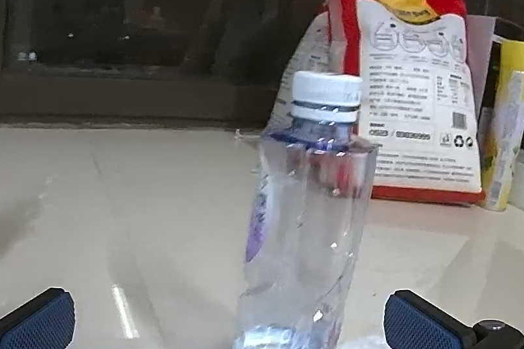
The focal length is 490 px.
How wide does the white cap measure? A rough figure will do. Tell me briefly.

Around 2 cm, I'd say.

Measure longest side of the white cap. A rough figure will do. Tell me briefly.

3 cm end to end.

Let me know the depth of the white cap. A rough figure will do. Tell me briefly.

Depth: 21 cm.

